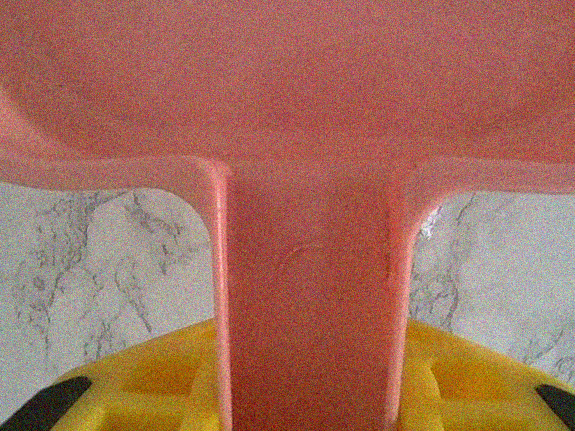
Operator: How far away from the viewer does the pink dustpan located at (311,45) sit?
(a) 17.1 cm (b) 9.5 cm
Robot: b
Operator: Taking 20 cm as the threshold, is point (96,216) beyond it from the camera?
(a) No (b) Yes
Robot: a
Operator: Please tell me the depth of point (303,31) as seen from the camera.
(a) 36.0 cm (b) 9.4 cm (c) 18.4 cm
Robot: b
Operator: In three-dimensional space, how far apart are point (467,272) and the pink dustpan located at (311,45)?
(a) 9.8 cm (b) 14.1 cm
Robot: a
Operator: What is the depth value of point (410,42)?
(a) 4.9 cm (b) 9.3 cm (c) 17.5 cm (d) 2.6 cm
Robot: b
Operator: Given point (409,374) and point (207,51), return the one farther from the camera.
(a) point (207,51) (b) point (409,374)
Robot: a
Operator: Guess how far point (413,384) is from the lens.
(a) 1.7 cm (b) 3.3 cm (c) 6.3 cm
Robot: c
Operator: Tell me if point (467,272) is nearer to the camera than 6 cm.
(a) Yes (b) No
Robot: b
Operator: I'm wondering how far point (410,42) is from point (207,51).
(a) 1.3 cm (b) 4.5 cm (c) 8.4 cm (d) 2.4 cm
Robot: b
